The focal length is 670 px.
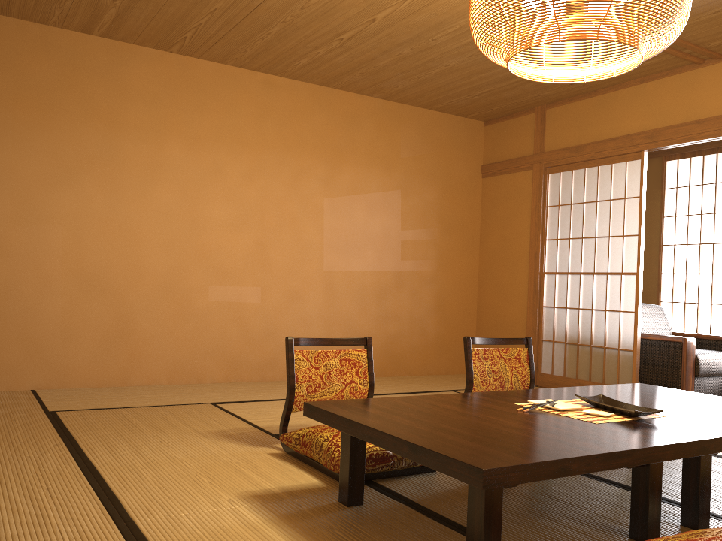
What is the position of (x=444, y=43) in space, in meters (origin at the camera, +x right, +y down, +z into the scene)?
(0.58, -1.56, 4.60)

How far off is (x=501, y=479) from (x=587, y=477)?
1475mm

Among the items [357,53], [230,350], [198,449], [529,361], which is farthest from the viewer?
[230,350]

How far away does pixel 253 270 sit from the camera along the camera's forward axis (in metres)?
5.37

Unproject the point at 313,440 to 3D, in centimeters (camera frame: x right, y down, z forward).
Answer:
(-21, 73, 287)

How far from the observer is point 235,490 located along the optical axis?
99.9 inches

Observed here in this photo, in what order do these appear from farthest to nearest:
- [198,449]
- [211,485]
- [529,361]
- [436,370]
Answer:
[436,370], [529,361], [198,449], [211,485]

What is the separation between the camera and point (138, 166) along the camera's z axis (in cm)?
489

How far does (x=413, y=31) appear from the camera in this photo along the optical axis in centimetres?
441

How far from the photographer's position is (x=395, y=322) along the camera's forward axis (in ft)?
20.0

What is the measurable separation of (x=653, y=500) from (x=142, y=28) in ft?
13.7

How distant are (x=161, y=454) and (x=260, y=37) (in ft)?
9.70

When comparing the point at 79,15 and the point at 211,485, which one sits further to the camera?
the point at 79,15

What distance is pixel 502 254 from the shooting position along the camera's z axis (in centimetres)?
632

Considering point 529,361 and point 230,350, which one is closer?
point 529,361

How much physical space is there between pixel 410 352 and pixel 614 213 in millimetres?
4163

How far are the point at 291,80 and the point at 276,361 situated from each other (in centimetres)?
233

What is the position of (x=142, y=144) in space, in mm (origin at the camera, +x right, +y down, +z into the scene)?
(-1608, -927, 4907)

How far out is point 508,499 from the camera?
258 centimetres

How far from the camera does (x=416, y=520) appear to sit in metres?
2.30

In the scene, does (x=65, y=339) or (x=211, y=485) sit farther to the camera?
(x=65, y=339)

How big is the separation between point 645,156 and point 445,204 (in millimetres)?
1883

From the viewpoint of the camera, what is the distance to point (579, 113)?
5.63 metres
